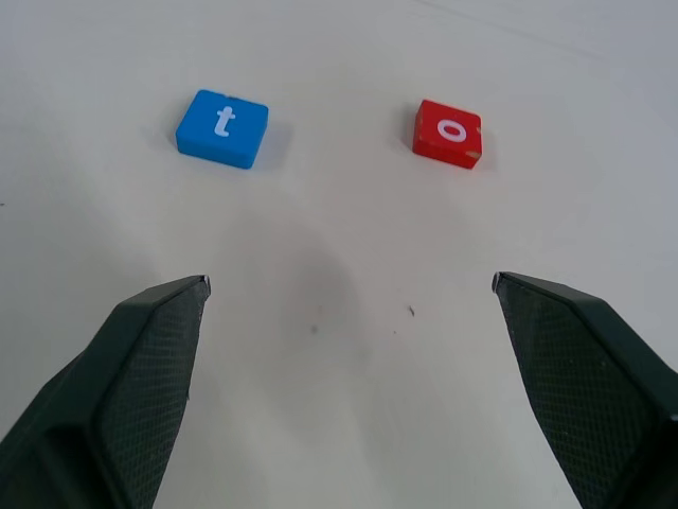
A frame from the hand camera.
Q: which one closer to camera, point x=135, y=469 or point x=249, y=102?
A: Of point x=135, y=469 and point x=249, y=102, the shallower in depth is point x=135, y=469.
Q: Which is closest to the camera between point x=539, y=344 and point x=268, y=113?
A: In the comparison between point x=539, y=344 and point x=268, y=113, the closer to the camera is point x=539, y=344.
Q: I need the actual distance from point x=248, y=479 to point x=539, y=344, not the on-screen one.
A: Measured in 3D, the distance from point x=248, y=479 to point x=539, y=344 is 8.5 cm.
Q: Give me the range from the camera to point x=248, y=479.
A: The distance between the lens and point x=248, y=479 is 11.5 cm.
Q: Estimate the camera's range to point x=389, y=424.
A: The camera is separated from point x=389, y=424 by 13.3 cm.
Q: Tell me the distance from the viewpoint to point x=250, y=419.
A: The estimated depth of point x=250, y=419 from the camera is 12.3 cm.
